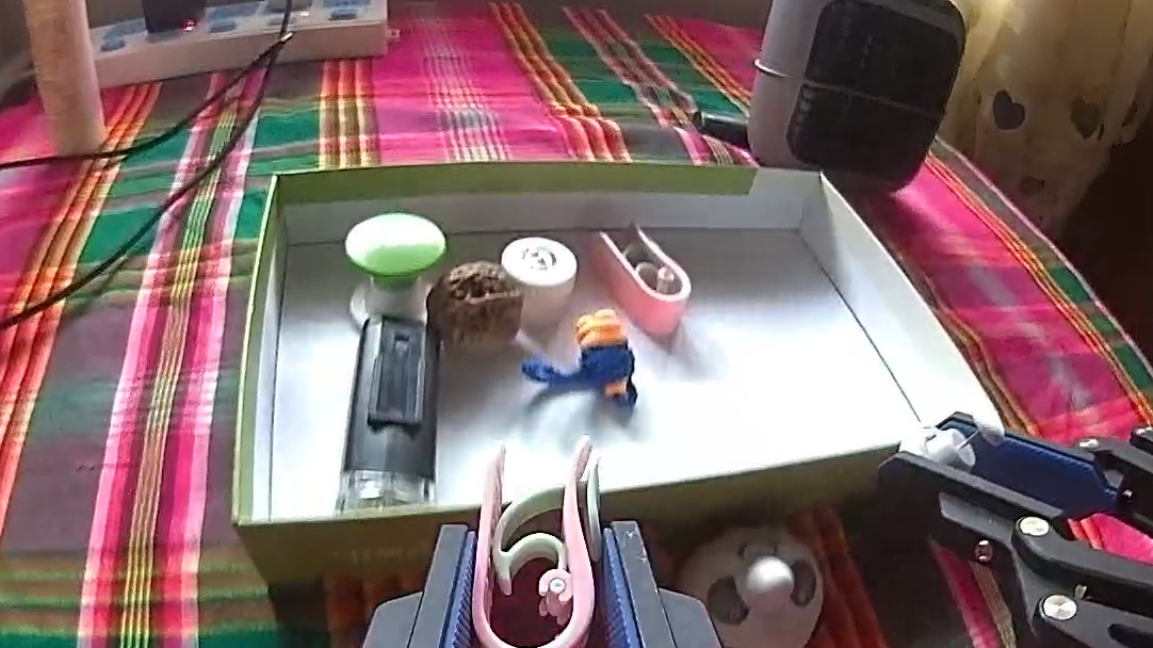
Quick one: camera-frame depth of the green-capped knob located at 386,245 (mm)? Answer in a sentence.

The z-distance from the camera to the green-capped knob located at 386,245 is 209 millimetres.

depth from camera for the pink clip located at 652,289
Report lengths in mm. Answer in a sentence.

The distance between the lens and the pink clip located at 652,289 is 248 millimetres.

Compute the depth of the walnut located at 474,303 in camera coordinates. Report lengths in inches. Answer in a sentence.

The distance between the lens and the walnut located at 474,303 is 8.1 inches.

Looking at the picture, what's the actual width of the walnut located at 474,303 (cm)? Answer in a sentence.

The breadth of the walnut located at 474,303 is about 3.0 centimetres.

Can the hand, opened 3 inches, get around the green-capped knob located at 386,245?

yes

